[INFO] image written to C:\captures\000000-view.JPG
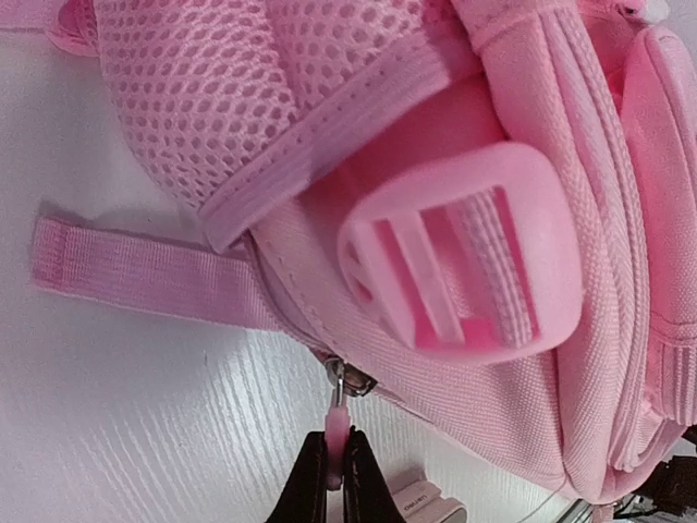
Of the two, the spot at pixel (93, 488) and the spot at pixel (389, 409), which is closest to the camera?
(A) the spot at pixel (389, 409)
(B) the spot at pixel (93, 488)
(B)
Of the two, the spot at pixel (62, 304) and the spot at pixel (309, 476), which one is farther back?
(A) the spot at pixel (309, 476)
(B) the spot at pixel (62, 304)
(B)
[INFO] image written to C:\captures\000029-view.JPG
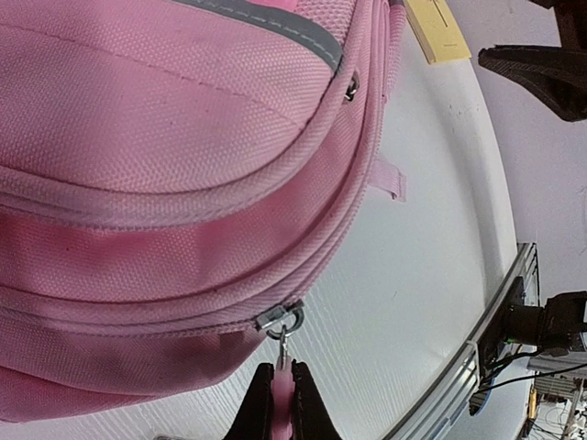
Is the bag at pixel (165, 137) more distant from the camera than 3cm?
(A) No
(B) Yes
(B)
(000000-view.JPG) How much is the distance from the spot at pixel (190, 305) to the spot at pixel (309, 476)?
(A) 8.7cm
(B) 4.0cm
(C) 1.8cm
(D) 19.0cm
(A)
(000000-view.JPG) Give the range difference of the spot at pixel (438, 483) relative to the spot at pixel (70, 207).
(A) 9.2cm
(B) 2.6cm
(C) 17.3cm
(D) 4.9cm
(A)
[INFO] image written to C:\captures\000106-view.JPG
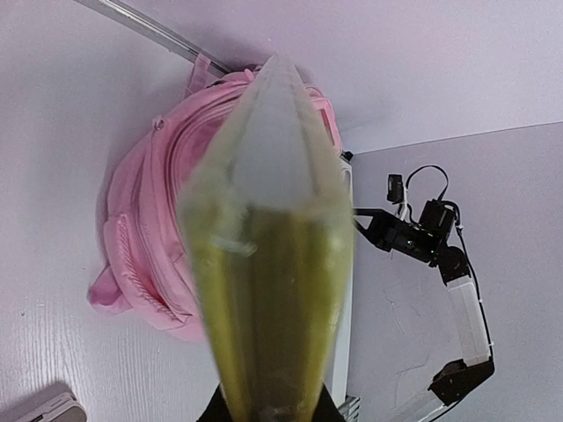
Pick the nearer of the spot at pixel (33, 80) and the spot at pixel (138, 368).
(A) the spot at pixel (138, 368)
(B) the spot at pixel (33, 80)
(B)
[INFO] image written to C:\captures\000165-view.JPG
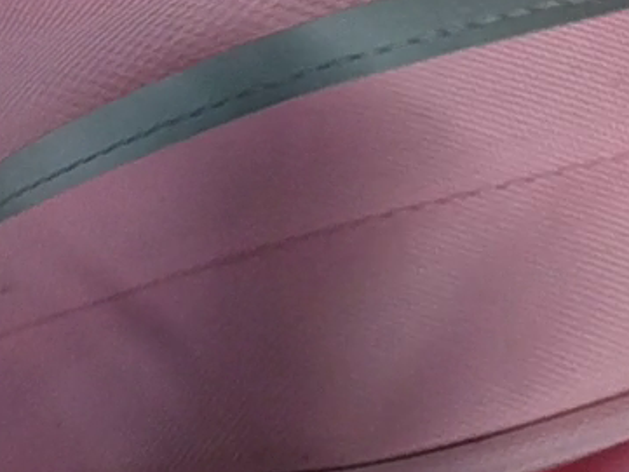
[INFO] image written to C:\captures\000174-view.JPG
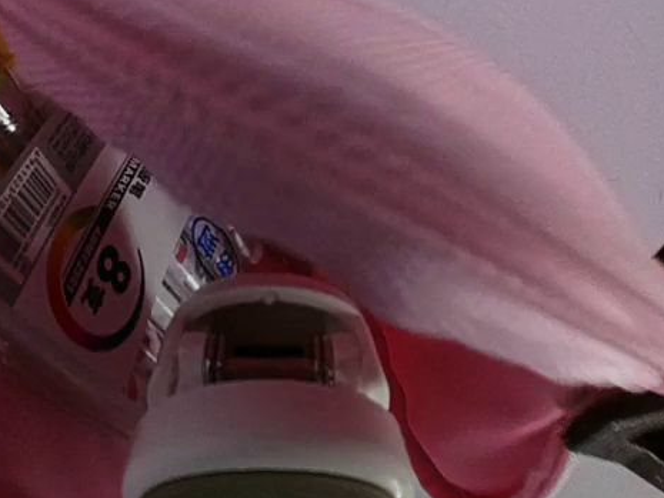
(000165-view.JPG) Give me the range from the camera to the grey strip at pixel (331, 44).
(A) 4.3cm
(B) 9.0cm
(B)
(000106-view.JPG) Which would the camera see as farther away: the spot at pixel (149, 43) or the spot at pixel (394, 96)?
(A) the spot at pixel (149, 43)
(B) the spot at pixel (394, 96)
(B)
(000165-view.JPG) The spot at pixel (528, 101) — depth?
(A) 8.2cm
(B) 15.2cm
(A)
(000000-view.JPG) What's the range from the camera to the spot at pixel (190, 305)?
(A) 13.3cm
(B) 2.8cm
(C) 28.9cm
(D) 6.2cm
(A)
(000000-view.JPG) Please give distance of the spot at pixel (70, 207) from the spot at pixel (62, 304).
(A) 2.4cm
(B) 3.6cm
(B)
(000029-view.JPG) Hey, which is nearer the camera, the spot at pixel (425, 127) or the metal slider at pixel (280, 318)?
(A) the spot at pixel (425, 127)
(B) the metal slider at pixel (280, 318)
(B)
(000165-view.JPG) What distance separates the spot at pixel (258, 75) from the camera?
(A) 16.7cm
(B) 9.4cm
(B)
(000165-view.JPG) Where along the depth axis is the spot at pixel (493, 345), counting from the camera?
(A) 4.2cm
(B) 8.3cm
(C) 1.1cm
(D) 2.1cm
(B)
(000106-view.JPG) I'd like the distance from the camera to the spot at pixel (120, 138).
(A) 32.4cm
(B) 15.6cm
(A)
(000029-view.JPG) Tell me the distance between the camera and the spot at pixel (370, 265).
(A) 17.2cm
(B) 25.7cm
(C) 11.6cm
(B)
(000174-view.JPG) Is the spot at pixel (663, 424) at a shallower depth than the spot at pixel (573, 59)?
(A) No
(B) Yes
(B)
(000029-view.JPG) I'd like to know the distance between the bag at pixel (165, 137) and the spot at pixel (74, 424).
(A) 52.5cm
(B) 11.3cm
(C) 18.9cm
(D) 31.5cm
(C)
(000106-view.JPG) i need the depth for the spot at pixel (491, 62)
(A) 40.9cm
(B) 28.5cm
(A)
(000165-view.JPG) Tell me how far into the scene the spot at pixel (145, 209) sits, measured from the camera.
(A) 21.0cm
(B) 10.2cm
(B)
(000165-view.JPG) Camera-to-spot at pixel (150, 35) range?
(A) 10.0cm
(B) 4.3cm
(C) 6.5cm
(A)
